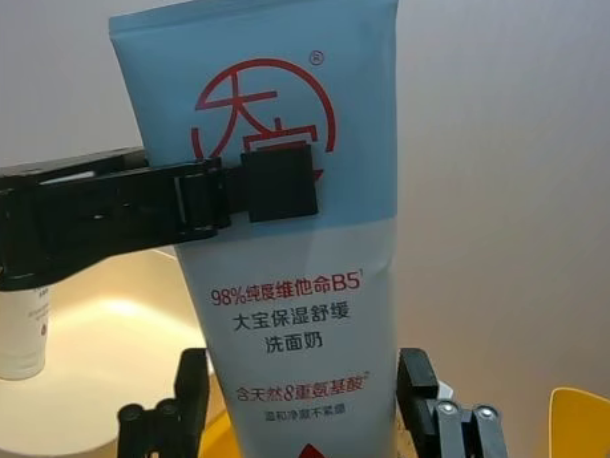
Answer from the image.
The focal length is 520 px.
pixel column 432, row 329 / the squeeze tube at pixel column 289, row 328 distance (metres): 0.402
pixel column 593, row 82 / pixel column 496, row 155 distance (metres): 0.090
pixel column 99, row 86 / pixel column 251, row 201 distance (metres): 0.584
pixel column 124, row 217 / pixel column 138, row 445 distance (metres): 0.062
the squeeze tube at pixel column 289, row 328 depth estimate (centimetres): 14.2
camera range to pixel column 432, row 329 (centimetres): 51.6
